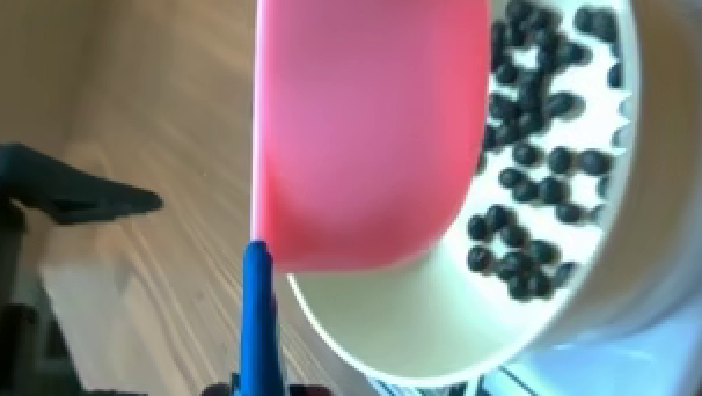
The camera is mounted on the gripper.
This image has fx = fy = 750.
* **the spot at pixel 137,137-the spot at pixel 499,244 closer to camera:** the spot at pixel 499,244
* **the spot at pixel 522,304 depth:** 0.282 meters
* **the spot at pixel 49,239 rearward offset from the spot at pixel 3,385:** 0.648 meters
